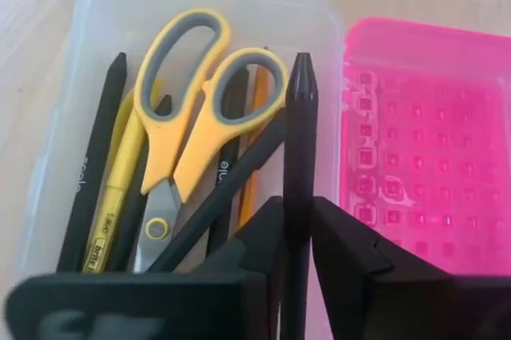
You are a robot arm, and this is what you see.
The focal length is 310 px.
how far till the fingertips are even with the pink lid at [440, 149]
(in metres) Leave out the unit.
0.089
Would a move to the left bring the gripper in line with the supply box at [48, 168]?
Yep.
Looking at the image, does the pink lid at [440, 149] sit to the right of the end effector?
Yep.
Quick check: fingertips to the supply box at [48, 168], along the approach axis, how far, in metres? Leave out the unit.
0.055
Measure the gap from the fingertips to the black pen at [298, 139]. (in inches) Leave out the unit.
1.3
